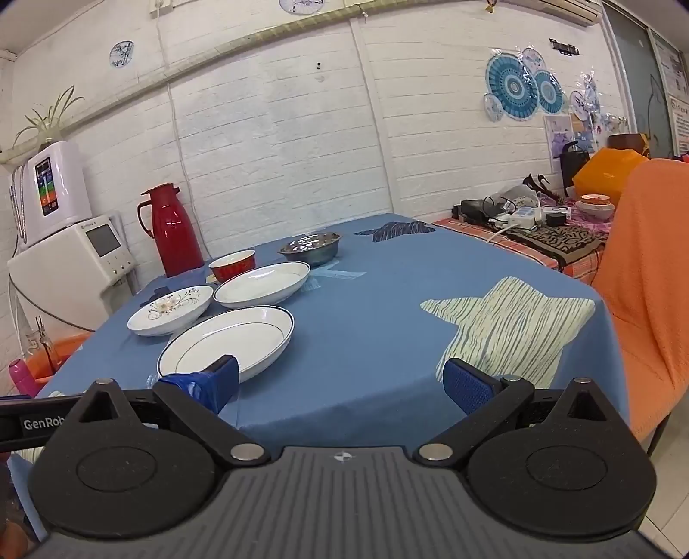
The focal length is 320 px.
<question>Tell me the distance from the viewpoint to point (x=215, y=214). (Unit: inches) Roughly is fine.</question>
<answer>Looks like 40 inches.</answer>
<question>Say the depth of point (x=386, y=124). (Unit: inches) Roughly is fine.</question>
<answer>41 inches from the camera.</answer>
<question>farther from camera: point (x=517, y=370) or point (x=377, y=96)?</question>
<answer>Point (x=377, y=96), it's more distant.</answer>
